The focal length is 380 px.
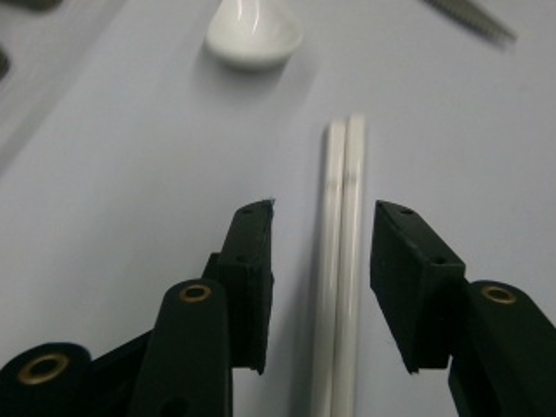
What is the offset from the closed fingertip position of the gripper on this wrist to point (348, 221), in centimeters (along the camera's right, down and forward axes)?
(1.5, -0.2, 3.6)

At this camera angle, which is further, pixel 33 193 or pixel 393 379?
pixel 33 193

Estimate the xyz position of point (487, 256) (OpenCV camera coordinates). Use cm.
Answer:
(8.2, 1.9, 14.3)

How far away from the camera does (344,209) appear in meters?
0.151

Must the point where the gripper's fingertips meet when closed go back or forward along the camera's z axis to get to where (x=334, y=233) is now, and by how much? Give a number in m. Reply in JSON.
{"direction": "forward", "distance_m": 0.034}

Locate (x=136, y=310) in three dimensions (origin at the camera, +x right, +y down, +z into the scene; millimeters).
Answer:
(-50, 36, 135)

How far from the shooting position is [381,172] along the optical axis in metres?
0.159

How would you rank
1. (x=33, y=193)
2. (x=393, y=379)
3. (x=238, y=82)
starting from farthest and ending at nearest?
(x=238, y=82) → (x=33, y=193) → (x=393, y=379)

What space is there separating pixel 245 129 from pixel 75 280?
0.294 ft

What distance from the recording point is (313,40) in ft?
0.621

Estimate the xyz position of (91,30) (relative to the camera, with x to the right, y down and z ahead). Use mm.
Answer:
(-93, -89, 190)

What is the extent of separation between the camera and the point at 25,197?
0.152m

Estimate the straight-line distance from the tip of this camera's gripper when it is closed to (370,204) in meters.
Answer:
0.048

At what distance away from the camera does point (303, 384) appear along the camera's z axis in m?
0.125

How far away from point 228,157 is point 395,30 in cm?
11.3

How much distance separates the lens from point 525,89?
0.583 feet

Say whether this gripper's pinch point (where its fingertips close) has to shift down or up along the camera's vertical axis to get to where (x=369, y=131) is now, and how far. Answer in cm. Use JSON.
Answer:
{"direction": "up", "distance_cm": 4.2}

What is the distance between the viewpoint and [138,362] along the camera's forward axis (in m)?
0.066

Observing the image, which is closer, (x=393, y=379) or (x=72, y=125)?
(x=393, y=379)

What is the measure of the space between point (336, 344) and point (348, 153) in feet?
0.258

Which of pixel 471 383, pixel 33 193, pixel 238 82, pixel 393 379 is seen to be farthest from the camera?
pixel 238 82

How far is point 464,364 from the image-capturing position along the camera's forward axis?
0.220 feet

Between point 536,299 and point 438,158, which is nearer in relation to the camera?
point 536,299

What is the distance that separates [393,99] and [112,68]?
13.3cm

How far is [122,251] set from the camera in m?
0.143
